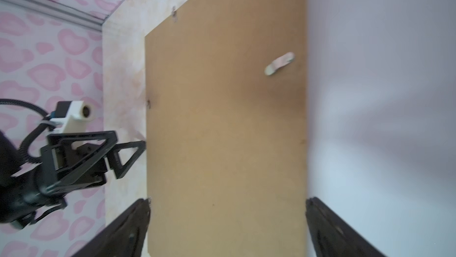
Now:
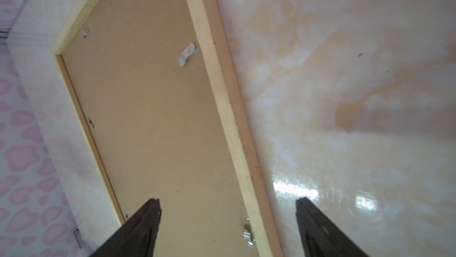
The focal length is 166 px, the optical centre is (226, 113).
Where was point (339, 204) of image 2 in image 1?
out of view
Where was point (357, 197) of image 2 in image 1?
out of view
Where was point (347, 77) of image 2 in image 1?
out of view
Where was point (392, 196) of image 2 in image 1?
out of view
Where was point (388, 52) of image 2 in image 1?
out of view
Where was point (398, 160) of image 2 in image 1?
out of view
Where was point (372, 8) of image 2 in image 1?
out of view
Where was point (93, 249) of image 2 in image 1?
out of view
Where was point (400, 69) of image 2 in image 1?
out of view
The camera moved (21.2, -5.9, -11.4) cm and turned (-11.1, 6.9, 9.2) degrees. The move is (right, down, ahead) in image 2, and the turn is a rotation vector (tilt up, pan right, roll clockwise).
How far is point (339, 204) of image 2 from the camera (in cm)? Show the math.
Same point in image 1: out of view, so can't triangulate
Depth: about 12.6 cm
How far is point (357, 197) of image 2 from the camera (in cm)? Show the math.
Same point in image 1: out of view, so can't triangulate
Depth: about 11.9 cm
